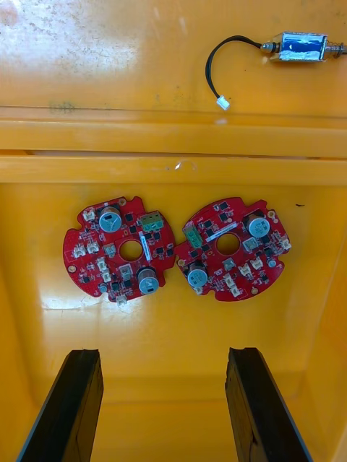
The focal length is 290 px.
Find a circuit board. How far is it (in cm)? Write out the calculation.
Pixel: (260, 236)
Endpoints: (184, 274), (281, 225)
Size in pixels = sqrt((281 - 184)**2 + (274 - 225)**2) = 109 px
True size ~ 8.9 cm
Depth = focal length * true size / size in pixels = 290 * 8.9 / 109 = 23.7 cm
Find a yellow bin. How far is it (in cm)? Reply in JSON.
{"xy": [128, 98], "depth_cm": 19.9}
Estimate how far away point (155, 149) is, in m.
0.150
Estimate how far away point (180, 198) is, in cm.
22.8
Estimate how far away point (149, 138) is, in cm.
14.8
